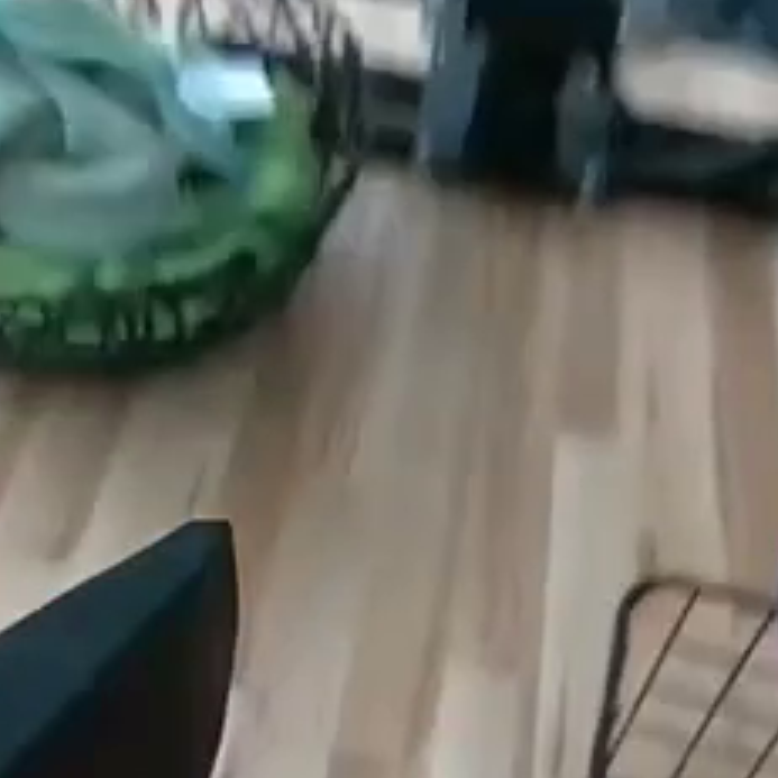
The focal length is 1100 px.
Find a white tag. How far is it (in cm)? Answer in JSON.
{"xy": [227, 92], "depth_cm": 53.4}
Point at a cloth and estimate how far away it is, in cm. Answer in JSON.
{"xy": [1, 126], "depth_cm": 51.6}
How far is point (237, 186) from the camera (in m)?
0.538
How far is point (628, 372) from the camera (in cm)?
62.9
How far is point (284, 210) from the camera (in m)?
0.545
